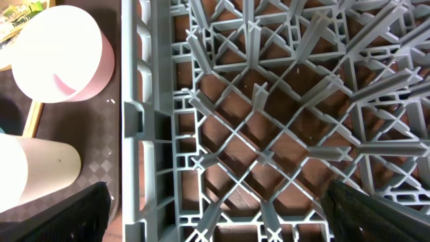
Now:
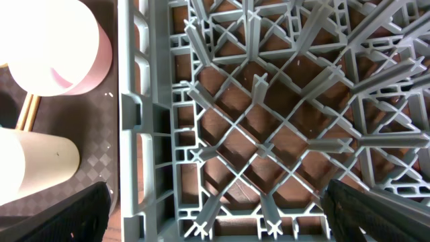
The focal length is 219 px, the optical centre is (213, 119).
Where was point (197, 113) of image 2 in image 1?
[198, 121]
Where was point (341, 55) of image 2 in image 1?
[340, 64]
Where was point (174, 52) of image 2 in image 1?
[175, 60]
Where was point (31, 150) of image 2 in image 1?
[33, 156]
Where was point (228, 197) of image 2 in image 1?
[228, 204]
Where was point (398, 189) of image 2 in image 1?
[398, 196]
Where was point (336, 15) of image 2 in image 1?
[335, 24]
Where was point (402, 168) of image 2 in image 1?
[401, 176]
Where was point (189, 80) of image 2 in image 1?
[190, 87]
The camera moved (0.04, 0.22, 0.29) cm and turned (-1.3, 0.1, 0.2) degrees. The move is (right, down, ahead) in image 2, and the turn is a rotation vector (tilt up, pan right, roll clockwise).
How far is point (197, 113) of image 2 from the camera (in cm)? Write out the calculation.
In image 1: (198, 121)
Lens distortion: small
Without the rotation = (198, 121) rotated by (1.3, -0.1, -0.2) degrees = (198, 116)
Disparity in y = 116 − 113 = 3 px, too small to triangulate
Depth ≈ 25.3 cm
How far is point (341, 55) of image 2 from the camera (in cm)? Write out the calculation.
In image 1: (340, 64)
Lens distortion: small
Without the rotation = (340, 64) rotated by (1.3, -0.1, -0.2) degrees = (340, 58)
Disparity in y = 58 − 55 = 3 px, too small to triangulate
Depth ≈ 22.9 cm
